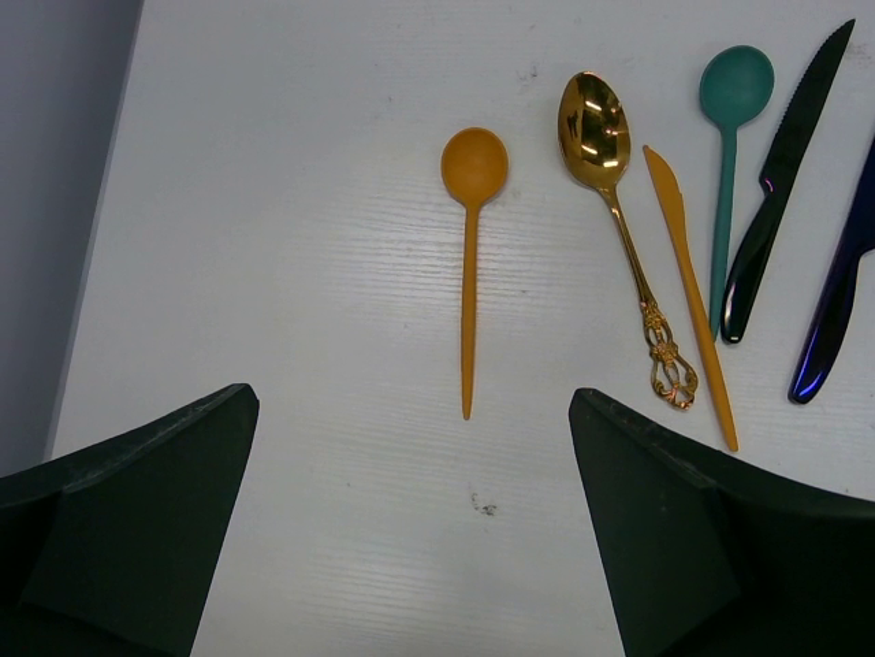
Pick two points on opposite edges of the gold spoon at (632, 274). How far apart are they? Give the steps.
Actual size ≈ 19.7 cm
Edges: (577, 74), (667, 401)
Apparent size = sqrt((667 - 577)^2 + (401 - 74)^2) = 339 px
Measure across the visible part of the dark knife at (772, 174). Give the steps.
Actual size ≈ 1.9 cm
Edges: (762, 171), (793, 182)
Apparent size = sqrt((793 - 762)^2 + (182 - 171)^2) = 33 px
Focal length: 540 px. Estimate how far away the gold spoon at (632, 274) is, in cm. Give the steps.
Depth = focal length * actual size / apparent size = 540 * 19.7 / 339 = 31.4 cm
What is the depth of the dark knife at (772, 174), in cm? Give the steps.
Depth = focal length * actual size / apparent size = 540 * 1.9 / 33 = 31.1 cm
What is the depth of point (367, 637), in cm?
30.6
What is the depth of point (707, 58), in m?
0.332
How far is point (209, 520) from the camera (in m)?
0.121
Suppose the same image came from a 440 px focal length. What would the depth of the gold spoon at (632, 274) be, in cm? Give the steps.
Depth = focal length * actual size / apparent size = 440 * 19.7 / 339 = 25.6 cm
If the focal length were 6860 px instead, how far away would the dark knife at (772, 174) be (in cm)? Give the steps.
Depth = focal length * actual size / apparent size = 6860 * 1.9 / 33 = 395.0 cm
